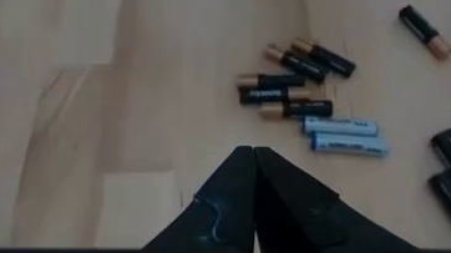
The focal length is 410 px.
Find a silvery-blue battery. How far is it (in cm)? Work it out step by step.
Position in the image: (327, 142)
Edge pixels: (311, 141), (388, 147)
Size in the image = √((388 - 311)² + (147 - 141)²) = 77 px
Real size ≈ 4.3 cm
Distance = focal length · real size / size in the image = 410 · 4.3 / 77 = 22.9 cm
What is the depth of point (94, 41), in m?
0.290
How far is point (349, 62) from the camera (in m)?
0.259
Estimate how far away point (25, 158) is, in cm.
24.8
